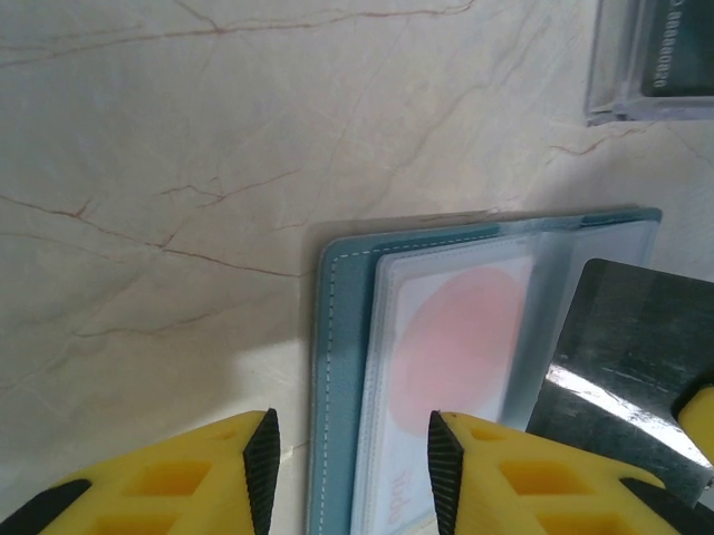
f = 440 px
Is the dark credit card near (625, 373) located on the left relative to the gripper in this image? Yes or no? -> no
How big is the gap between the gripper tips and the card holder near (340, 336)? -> 2.5cm
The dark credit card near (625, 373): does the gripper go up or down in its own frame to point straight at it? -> down
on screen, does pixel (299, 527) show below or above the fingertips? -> below
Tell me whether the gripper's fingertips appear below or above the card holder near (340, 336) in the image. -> below
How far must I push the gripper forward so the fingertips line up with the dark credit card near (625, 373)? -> 4.3cm
